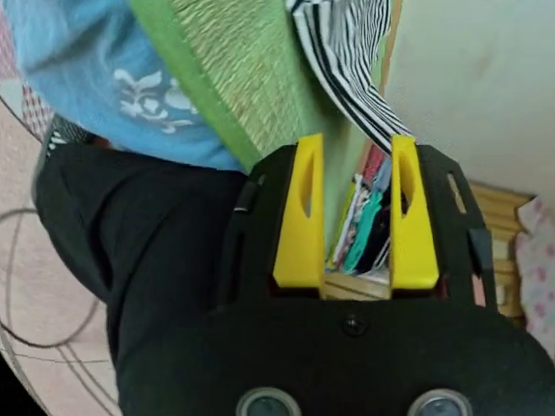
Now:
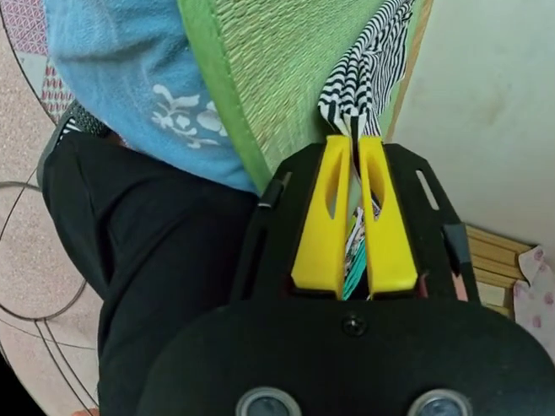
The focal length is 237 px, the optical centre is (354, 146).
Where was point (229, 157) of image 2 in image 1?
[208, 136]
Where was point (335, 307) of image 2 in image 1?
on the gripper
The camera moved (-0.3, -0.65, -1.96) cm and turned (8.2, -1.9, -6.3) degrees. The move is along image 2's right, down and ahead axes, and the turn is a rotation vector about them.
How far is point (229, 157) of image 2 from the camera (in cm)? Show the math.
In image 1: (208, 136)
Lens distortion: too large to triangulate
Estimated depth ~ 20.7 cm
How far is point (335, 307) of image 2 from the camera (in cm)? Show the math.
In image 1: it moves with the camera, so can't triangulate
Estimated depth ~ 5.0 cm
